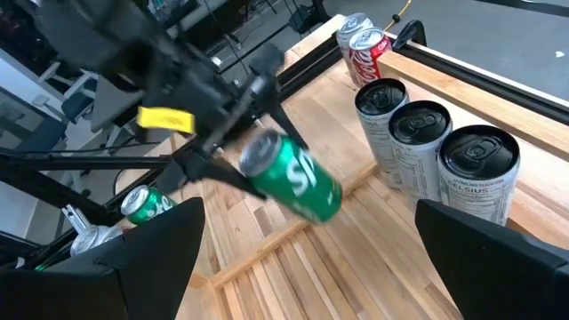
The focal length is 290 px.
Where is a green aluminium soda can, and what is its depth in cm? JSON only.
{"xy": [281, 169], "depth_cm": 27.9}
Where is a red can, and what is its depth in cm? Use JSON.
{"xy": [370, 44], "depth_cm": 43.9}
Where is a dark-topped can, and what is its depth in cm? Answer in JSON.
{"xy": [478, 158], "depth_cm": 22.1}
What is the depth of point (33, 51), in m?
2.719
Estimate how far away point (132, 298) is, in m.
0.064
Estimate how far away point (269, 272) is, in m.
0.420
